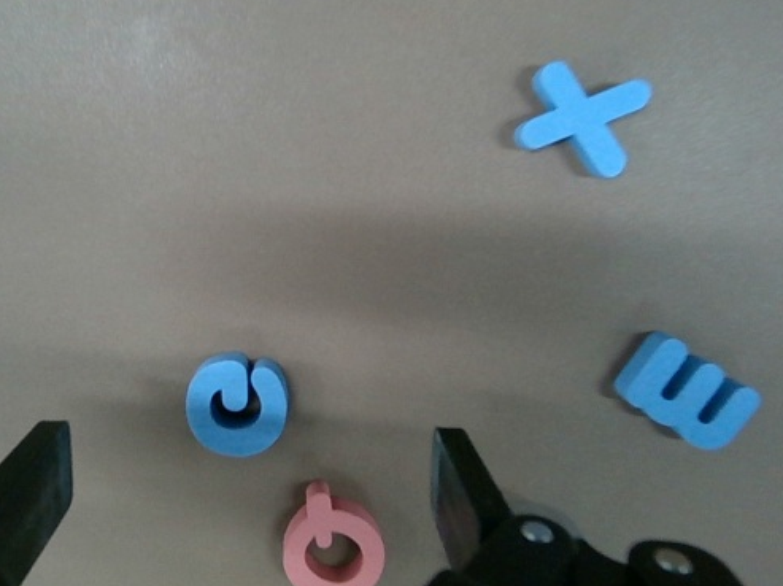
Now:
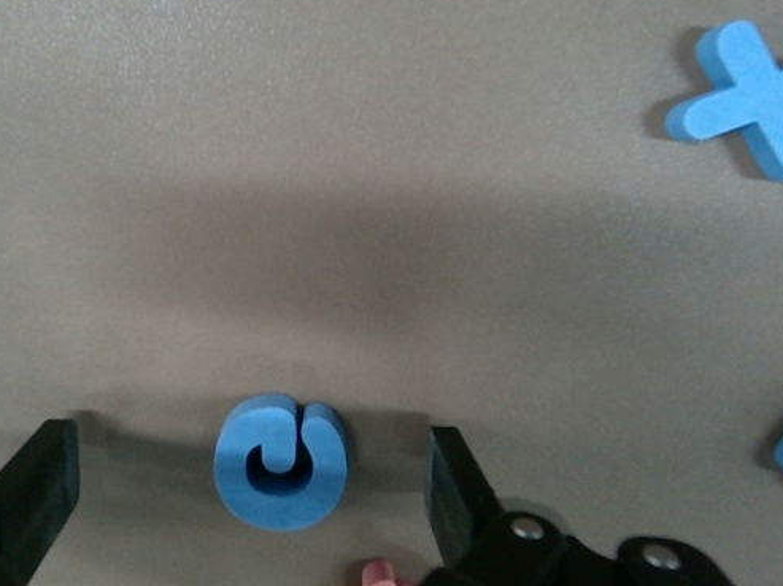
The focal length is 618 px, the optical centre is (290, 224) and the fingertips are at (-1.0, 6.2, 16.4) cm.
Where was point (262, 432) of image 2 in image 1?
[222, 380]
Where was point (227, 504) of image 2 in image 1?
[197, 436]
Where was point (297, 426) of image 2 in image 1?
[248, 374]
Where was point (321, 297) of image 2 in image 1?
[264, 277]
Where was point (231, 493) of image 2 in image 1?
[199, 428]
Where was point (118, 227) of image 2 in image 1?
[108, 229]
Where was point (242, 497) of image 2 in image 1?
[208, 431]
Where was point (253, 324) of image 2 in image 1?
[213, 299]
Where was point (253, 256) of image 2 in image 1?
[211, 248]
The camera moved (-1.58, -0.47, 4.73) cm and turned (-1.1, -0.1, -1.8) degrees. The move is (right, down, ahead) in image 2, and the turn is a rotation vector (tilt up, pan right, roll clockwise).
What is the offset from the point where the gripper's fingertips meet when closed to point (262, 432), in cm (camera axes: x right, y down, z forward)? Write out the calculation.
Match in image 1: (222, 380)
Lens distortion: small
With the camera's turn undone = (222, 380) rotated by (1.1, 0.1, 1.8) degrees = (219, 365)
Parallax in y = 365 - 432 = -67 px
Pixels from centre = 365 - 224 = 141 px
Depth = (focal length * move down - pixels from centre * move ahead) / parallax = (618 * (-0.47) - 141 * 4.73) / (-67) = (-290.46 - 666.93) / (-67) = -957.39 / (-67) = 14.3 cm
Right of the camera = (x - centre x) * depth / focal length = (262 - 290) * 14.3 / 618 = -0.6 cm
Down from the camera = (y - centre y) * depth / focal length = (432 - 224) * 14.3 / 618 = 4.8 cm
Offset = (right, down, depth) - fingertips = (-0.6, 4.8, 14.3) - (-1.0, 6.2, 16.4) = (0.4, -1.4, -2.1) cm
Between the fingers? maybe
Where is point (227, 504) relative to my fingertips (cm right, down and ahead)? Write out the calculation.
Match in image 1: (197, 436)
Lens distortion: small
With the camera's turn undone = (197, 436) rotated by (1.1, 0.1, 1.8) degrees = (192, 420)
Parallax in y = 420 - 504 = -84 px
Pixels from centre = 420 - 224 = 196 px
Depth = (focal length * move down - pixels from centre * move ahead) / parallax = (618 * (-0.47) - 196 * 4.73) / (-84) = (-290.46 - 927.08) / (-84) = -1217.54 / (-84) = 14.5 cm
Right of the camera = (x - centre x) * depth / focal length = (227 - 290) * 14.5 / 618 = -1.5 cm
Down from the camera = (y - centre y) * depth / focal length = (504 - 224) * 14.5 / 618 = 6.6 cm
Offset = (right, down, depth) - fingertips = (-1.5, 6.6, 14.5) - (-1.0, 6.2, 16.4) = (-0.5, 0.4, -1.9) cm
Between the fingers? yes
